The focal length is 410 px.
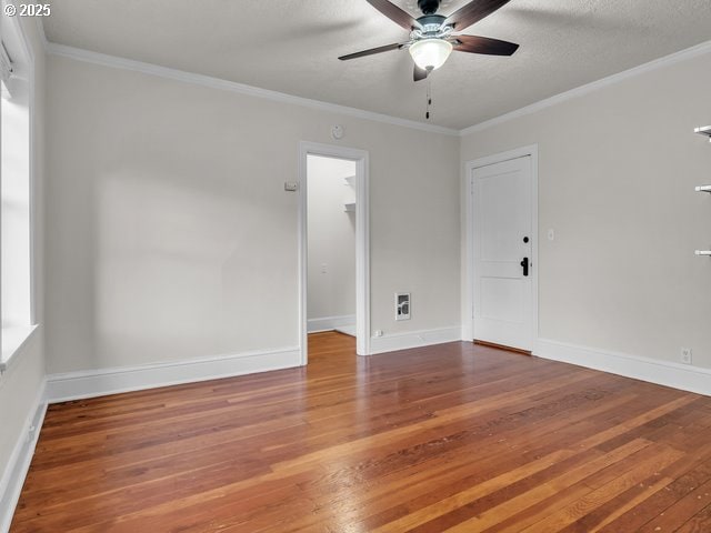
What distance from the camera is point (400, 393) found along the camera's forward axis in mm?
3299

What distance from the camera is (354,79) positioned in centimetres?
369

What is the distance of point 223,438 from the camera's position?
253 cm

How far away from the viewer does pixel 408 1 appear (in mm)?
2557

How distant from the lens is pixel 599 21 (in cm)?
278

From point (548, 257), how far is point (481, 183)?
127 cm

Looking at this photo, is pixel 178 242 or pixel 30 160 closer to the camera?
pixel 30 160

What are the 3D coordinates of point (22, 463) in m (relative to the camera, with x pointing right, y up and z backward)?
(-1.65, -0.98, -2.05)

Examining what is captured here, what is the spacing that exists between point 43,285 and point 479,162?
4.51m

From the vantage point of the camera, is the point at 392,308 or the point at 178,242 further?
the point at 392,308

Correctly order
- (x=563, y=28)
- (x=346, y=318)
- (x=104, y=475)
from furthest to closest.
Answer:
(x=346, y=318) > (x=563, y=28) > (x=104, y=475)

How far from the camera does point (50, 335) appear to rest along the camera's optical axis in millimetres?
3086

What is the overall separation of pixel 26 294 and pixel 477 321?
4.42m

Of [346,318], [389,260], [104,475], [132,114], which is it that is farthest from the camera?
[346,318]

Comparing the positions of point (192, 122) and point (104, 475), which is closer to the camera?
point (104, 475)

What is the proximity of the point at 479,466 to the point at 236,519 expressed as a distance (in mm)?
1215

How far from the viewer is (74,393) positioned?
316cm

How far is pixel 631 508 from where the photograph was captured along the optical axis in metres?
1.80

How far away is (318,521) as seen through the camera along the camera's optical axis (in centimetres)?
172

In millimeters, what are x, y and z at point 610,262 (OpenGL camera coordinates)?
(2320, 35, -3771)

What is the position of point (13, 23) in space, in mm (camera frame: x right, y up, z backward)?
(-1703, 1210, -2066)

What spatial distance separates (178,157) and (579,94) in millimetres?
3747

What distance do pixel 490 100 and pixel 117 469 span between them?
4318 millimetres
